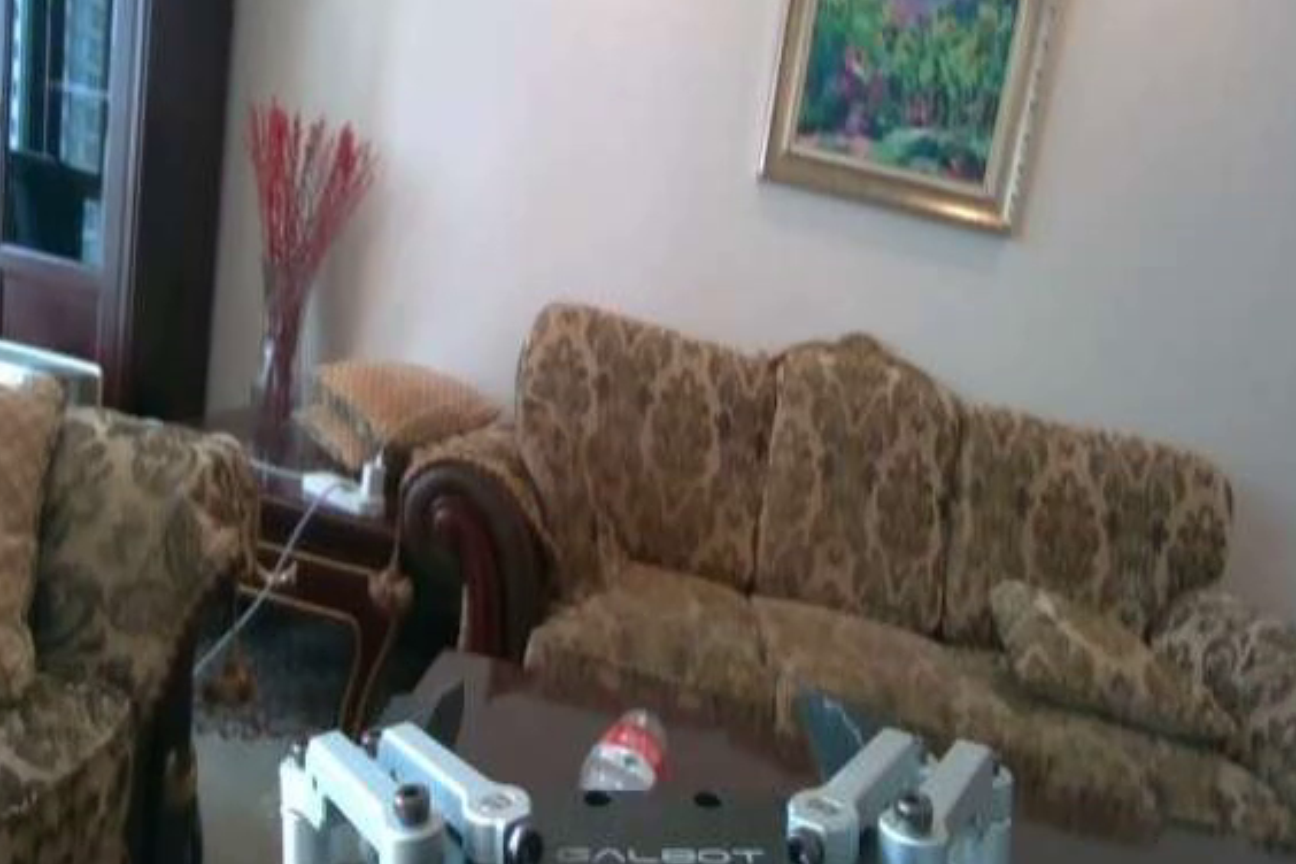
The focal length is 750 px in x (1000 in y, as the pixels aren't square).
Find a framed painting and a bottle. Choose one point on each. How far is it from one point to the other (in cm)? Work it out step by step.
Framed painting: at (918, 35), depth ≈ 228.0 cm
Bottle: at (626, 759), depth ≈ 87.5 cm
Difference across the image ≈ 156.1 cm
Depth difference = 228.0 - 87.5 = 140.5 cm
Total distance = √(difference across the image² + depth difference²) = √(156.1² + 140.5²) = 210.0 cm
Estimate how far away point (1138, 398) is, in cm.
232.9
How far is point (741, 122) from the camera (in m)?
2.37
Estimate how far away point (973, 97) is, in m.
2.29
